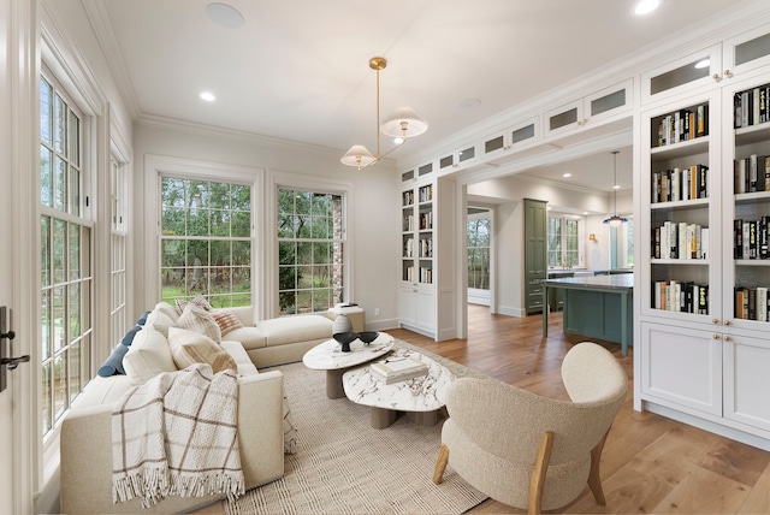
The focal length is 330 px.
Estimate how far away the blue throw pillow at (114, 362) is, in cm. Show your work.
Opposite edges: (127, 346), (102, 377)
Physical size ~ 24.2 cm
Size in pixels = sqrt((127 - 102)**2 + (377 - 346)**2) = 40 px
Depth = focal length * physical size / size in pixels = 330 * 24.2 / 40 = 199.7 cm
